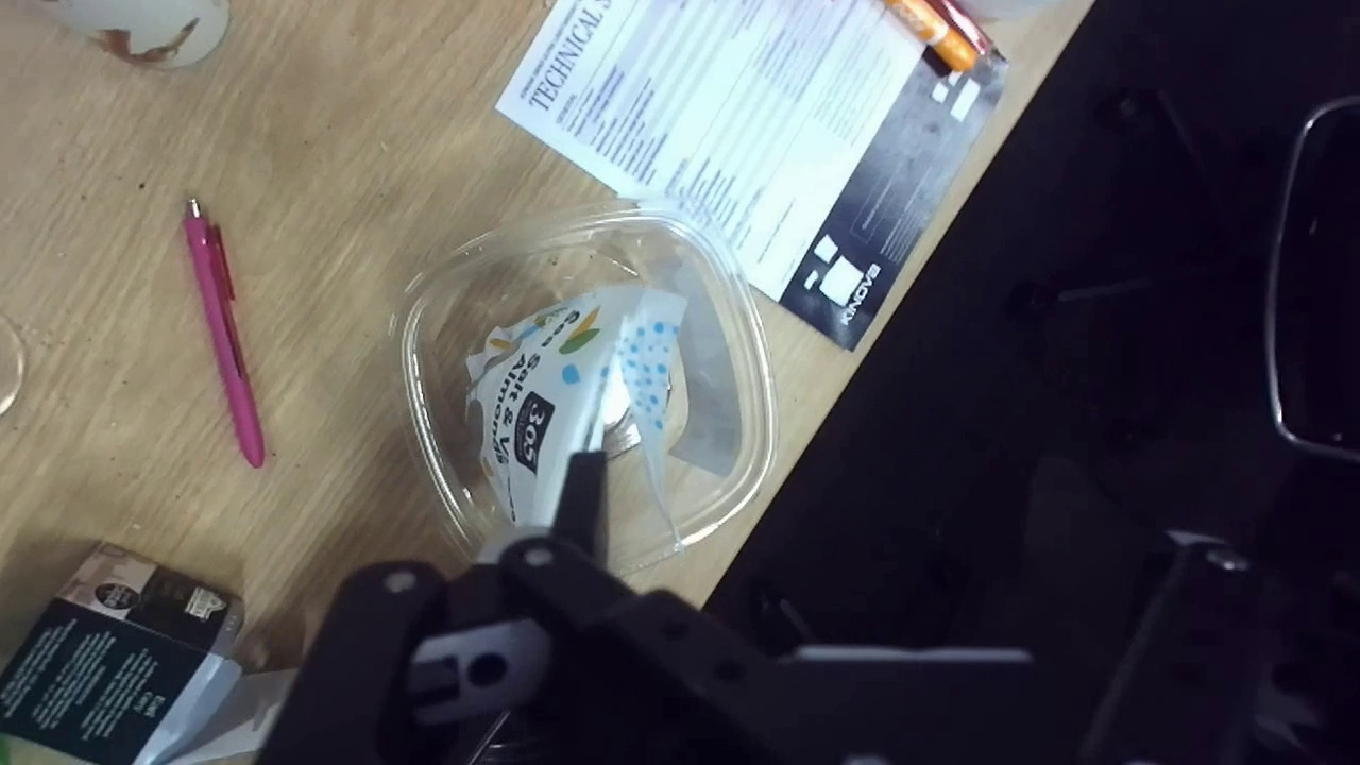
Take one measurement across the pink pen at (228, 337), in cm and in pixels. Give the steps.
Real size ≈ 13.8 cm
Edge pixels: (195, 199), (259, 465)
Size in the image = √((259 - 195)² + (465 - 199)²) = 274 px
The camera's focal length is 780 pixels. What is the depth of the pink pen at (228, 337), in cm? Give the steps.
Depth = focal length · real size / size in the image = 780 · 13.8 / 274 = 39.3 cm
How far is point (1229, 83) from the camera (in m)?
1.613
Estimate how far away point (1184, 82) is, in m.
1.576
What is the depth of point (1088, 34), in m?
1.486
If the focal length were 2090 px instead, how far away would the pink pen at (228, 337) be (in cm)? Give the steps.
Depth = focal length · real size / size in the image = 2090 · 13.8 / 274 = 105.3 cm
